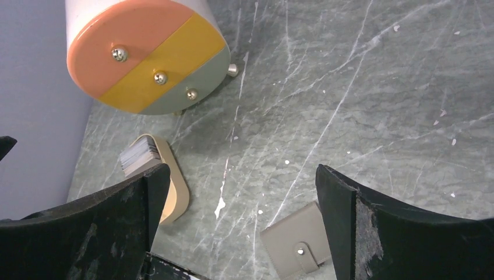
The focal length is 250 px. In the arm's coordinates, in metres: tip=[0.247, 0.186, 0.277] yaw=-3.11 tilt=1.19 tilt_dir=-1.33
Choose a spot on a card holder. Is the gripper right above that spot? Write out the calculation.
Card holder: at (293, 239)
Spot straight below the gripper: (330, 193)
Error right in the image ≈ -0.056 m
Error up in the image ≈ -0.067 m
Image right, in the arm's axes = (cos(yaw), sin(yaw)) = (cos(-3.11), sin(-3.11)) = (-1.000, -0.032)
Image up, in the arm's axes = (-sin(yaw), cos(yaw)) = (0.032, -1.000)
Move = error right × image right + error up × image up = -0.056 × (-1.000, -0.032) + (-0.067) × (0.032, -1.000) = (0.054, 0.069) m
New position = tip + move = (0.247, 0.186) + (0.054, 0.069) = (0.301, 0.255) m
Length of the move = √(0.054² + 0.069²) = 0.088 m
Lined up (within 0.02 m)? 0.088 ≥ 0.02, so no
